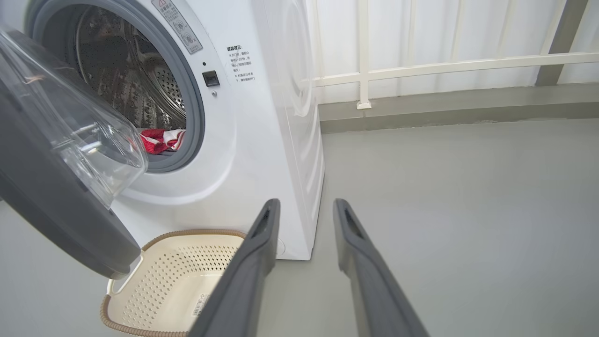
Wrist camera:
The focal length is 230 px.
Give me the depth of the cream basket at (x=172, y=276).
0.555 m
Of the white railing at (x=420, y=67) and the point at (x=307, y=201), which has the smaller depth?
the point at (x=307, y=201)
please estimate depth for the point at (x=459, y=44)
0.925 m
What is the distance between the cream basket at (x=172, y=276) and the white railing at (x=420, y=67), measured point to point?
1.165 m
how far away is the point at (x=470, y=97) from the point at (x=307, y=201)
0.951 m
Who is nearer to the camera, the point at (x=465, y=309) or the point at (x=555, y=139)?
the point at (x=465, y=309)
Compute the depth of the point at (x=418, y=98) in camera coordinates.
1.076 m
Tell me the distance from the viewpoint to the point at (x=200, y=290).
0.535 m
